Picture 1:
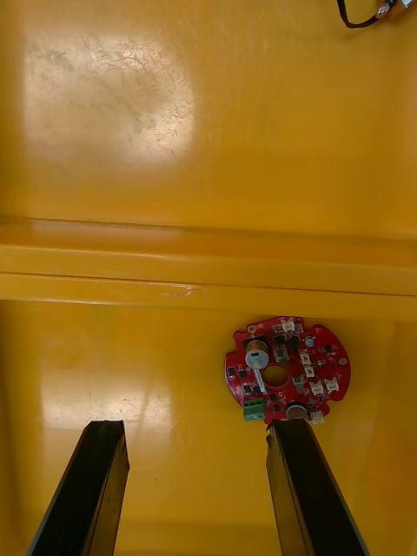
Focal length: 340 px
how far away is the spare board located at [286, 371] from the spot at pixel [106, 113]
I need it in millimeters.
A string stretched from the spot at pixel [106, 113] to the spare board located at [286, 371] would measure 219 millimetres.
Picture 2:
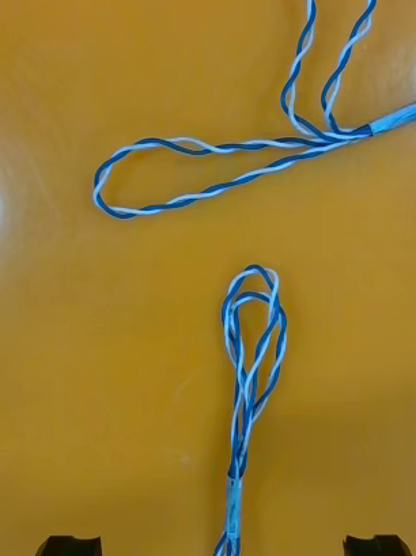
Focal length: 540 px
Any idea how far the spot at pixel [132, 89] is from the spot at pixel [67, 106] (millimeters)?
Measured point to point, the spot at pixel [132, 89] and the spot at pixel [67, 106] are 18 millimetres apart.
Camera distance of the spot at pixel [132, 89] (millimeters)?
The distance from the camera to the spot at pixel [132, 89] is 142 millimetres.
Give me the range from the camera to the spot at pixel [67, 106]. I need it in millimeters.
The spot at pixel [67, 106] sits 143 millimetres from the camera.
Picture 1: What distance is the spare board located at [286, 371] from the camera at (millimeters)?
The scene depth at the spare board located at [286, 371] is 255 millimetres.
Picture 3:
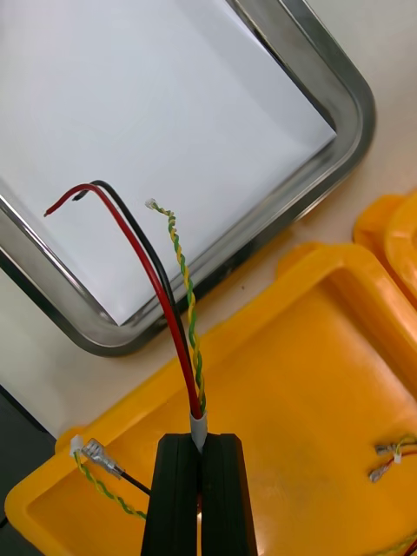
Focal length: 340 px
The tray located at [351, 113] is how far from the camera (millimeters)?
The distance from the camera to the tray located at [351, 113] is 210 millimetres.
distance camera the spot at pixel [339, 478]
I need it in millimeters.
From the viewpoint of this photo, the spot at pixel [339, 478] is 292 millimetres away.
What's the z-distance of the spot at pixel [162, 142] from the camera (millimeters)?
The distance from the camera to the spot at pixel [162, 142] comes out to 244 millimetres.
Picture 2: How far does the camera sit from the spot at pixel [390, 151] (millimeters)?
Measured from the camera, the spot at pixel [390, 151] is 143 millimetres away.
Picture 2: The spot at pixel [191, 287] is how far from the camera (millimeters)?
The spot at pixel [191, 287] is at a depth of 150 millimetres.
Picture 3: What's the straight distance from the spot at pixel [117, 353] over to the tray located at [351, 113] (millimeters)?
Between the spot at pixel [117, 353] and the tray located at [351, 113], the distance is 223 millimetres.
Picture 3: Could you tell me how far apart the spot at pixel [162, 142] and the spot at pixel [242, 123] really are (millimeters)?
The segment joining the spot at pixel [162, 142] and the spot at pixel [242, 123] has a length of 58 millimetres.
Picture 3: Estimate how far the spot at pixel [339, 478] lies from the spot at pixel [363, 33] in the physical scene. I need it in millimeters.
The distance separating the spot at pixel [363, 33] and the spot at pixel [339, 478] is roughly 341 millimetres.
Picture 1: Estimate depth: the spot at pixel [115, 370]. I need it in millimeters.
The distance from the camera to the spot at pixel [115, 370] is 266 millimetres.
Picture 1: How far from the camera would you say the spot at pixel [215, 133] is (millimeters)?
Judging by eye, the spot at pixel [215, 133] is 220 millimetres from the camera.
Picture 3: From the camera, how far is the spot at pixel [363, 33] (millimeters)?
The camera is separated from the spot at pixel [363, 33] by 224 millimetres.
